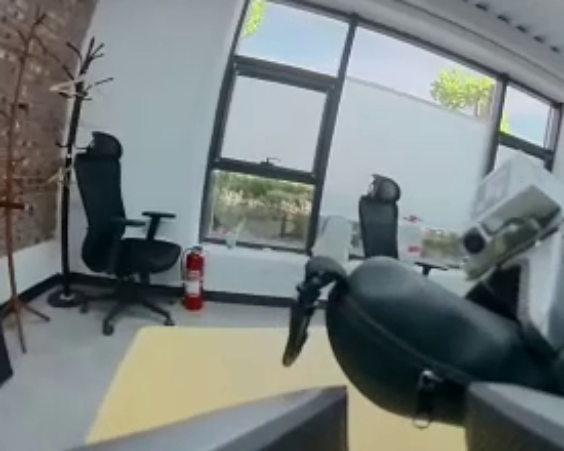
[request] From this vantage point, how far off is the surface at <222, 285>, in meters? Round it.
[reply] 2.5 m
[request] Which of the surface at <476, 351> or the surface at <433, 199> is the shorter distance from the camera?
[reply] the surface at <476, 351>
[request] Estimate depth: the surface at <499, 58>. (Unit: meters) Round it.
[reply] 2.2 m
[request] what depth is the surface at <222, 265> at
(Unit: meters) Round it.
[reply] 2.5 m
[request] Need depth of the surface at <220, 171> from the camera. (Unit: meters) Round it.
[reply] 2.7 m
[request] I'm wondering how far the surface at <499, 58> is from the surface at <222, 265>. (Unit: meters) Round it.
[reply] 3.0 m
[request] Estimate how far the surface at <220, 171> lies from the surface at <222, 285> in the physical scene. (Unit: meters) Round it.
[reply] 0.9 m
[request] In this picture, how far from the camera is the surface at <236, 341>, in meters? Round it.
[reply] 0.6 m
